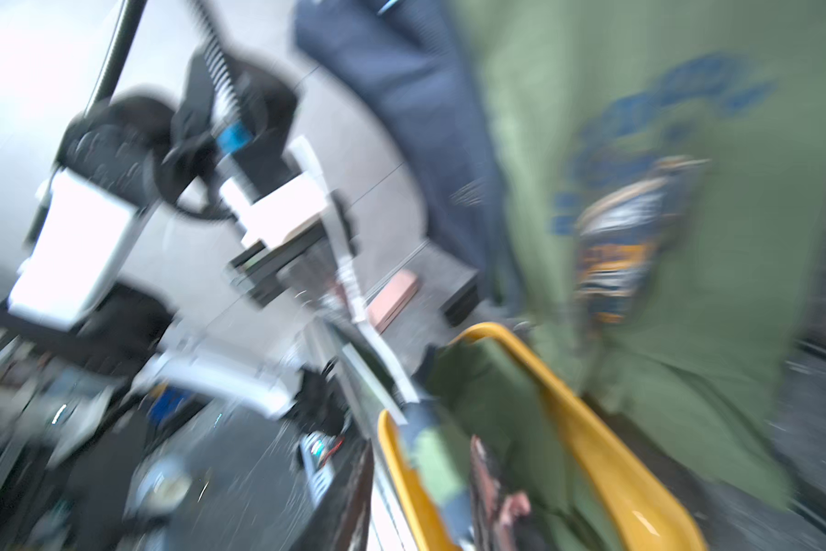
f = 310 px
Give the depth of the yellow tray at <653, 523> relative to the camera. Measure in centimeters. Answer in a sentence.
Looking through the camera, the yellow tray is about 32.4 centimetres away.

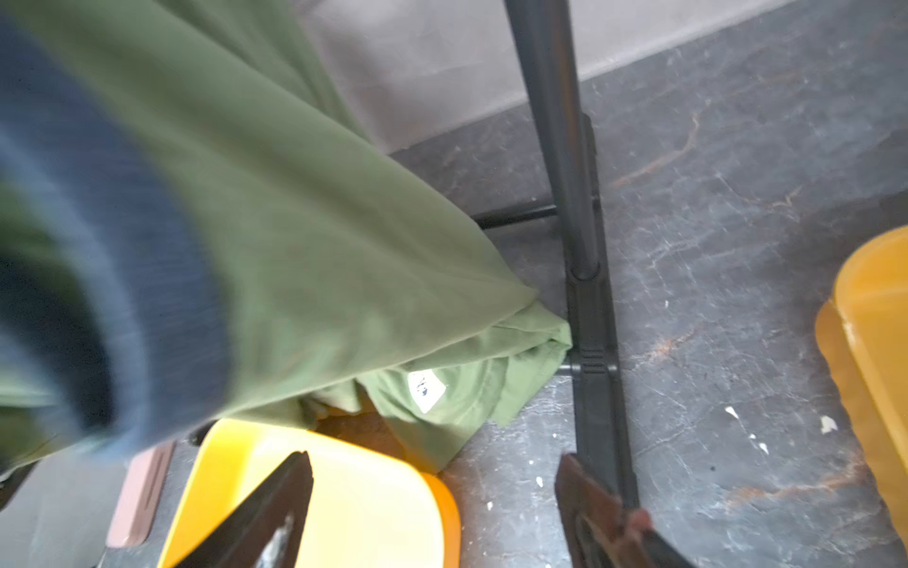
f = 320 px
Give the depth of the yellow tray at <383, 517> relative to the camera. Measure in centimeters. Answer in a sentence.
Looking through the camera, the yellow tray at <383, 517> is about 32.2 centimetres away.

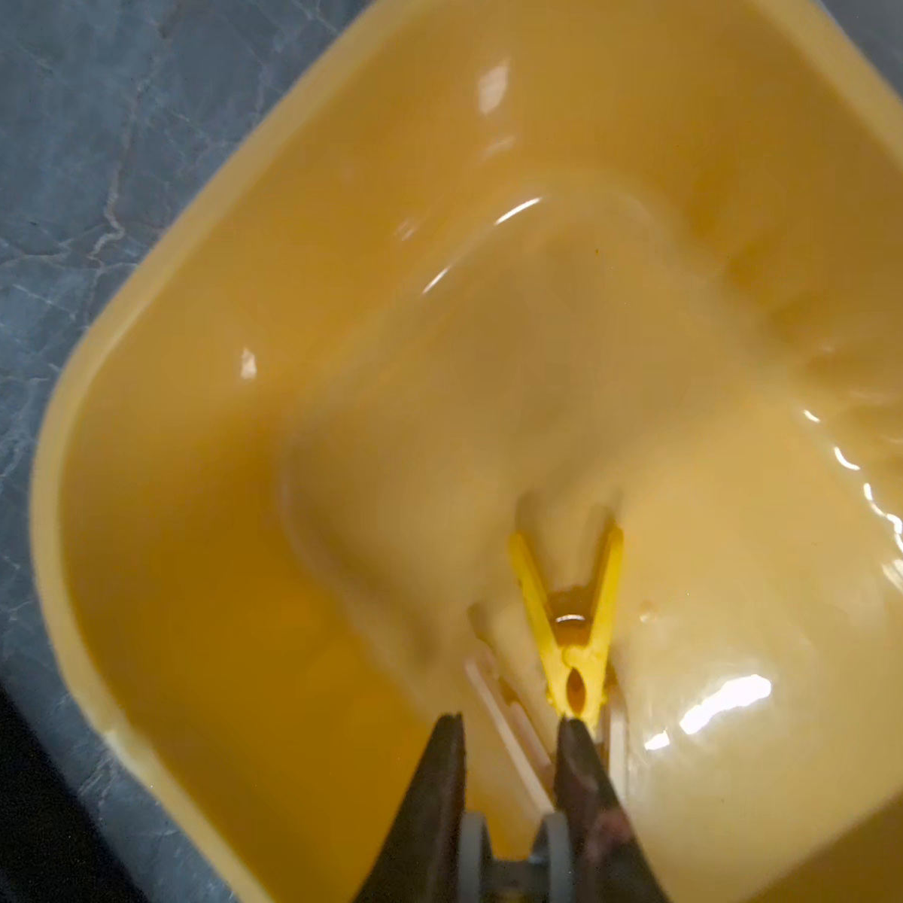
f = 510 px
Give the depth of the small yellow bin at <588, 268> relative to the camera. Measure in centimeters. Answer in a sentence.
Looking through the camera, the small yellow bin is about 14.0 centimetres away.

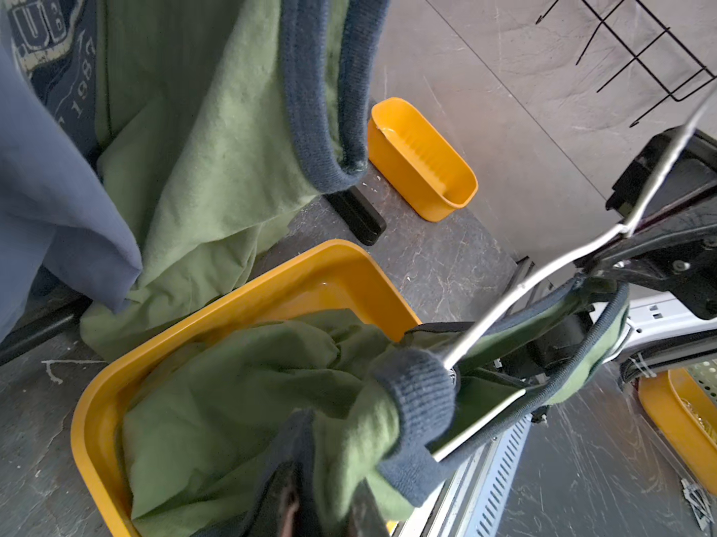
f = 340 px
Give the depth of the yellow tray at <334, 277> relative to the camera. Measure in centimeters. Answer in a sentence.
Looking through the camera, the yellow tray at <334, 277> is about 46.8 centimetres away.

